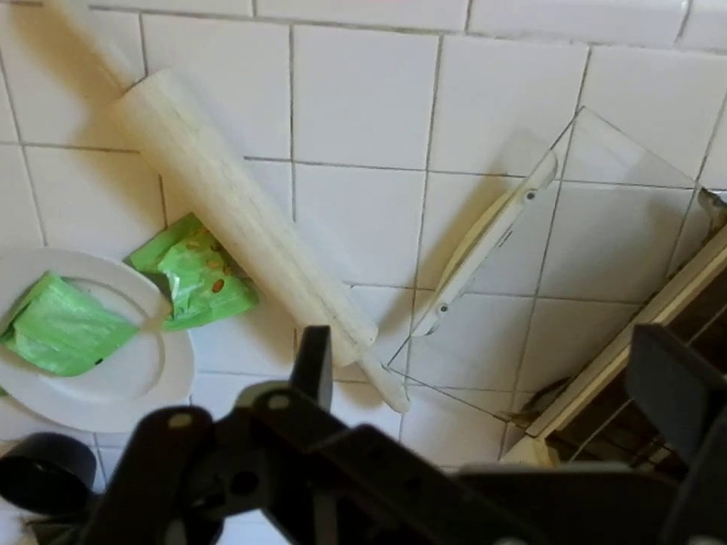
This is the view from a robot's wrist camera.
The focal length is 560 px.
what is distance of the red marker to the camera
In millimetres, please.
Not in view
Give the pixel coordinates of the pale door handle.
(487, 242)
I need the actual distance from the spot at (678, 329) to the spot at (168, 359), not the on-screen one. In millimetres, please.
476
